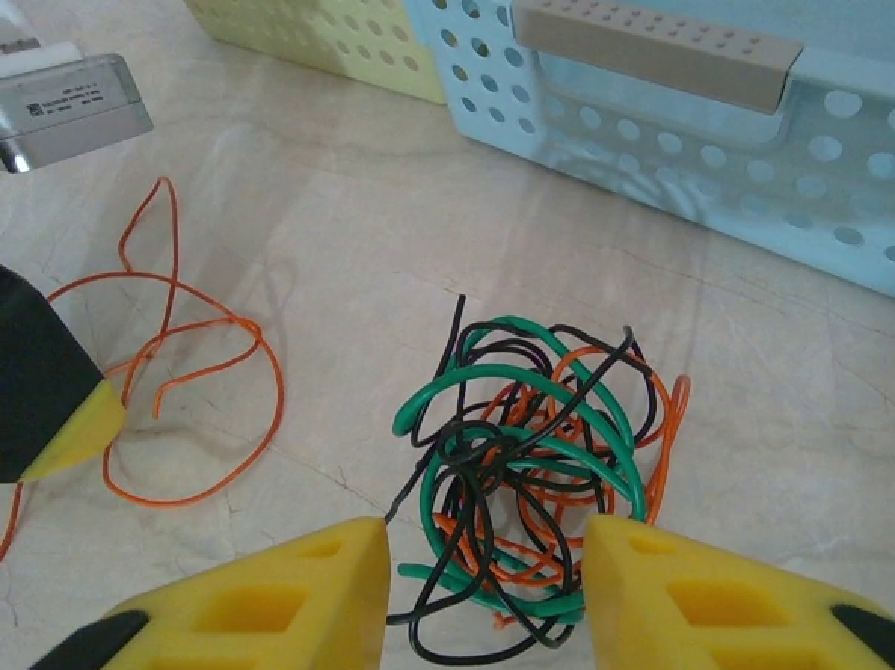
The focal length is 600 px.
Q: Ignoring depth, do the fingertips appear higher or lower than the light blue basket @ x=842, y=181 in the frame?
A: lower
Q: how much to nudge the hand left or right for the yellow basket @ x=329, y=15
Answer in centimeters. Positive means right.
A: -7.0
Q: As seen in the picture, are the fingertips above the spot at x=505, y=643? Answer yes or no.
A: yes
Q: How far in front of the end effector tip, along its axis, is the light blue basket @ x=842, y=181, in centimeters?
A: 9.5
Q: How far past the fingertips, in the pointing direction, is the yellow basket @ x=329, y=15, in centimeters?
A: 23.7
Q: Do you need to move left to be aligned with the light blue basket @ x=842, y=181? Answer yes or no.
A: no
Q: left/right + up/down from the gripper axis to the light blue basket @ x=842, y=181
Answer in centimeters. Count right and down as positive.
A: (9.9, -3.6)
